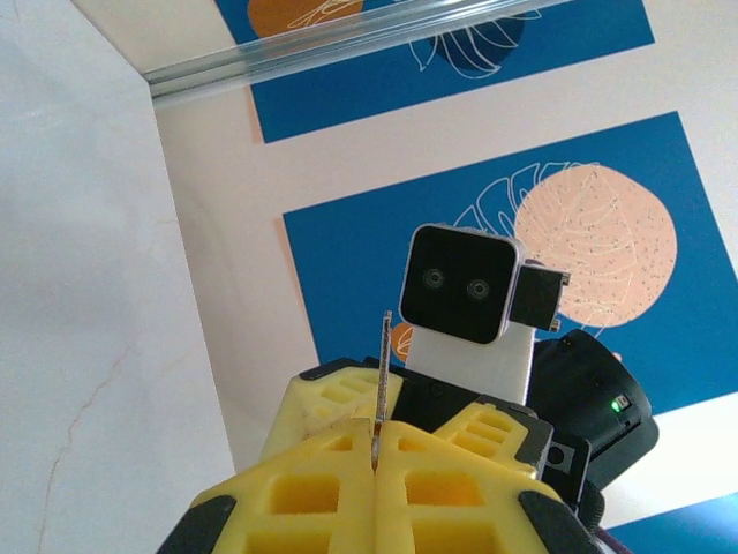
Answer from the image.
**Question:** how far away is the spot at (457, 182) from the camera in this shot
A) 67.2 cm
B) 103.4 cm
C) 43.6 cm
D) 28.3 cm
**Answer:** A)

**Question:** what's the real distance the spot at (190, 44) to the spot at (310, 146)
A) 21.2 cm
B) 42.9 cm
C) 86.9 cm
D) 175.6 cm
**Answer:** A)

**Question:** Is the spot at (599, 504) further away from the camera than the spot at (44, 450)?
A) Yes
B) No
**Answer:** B)

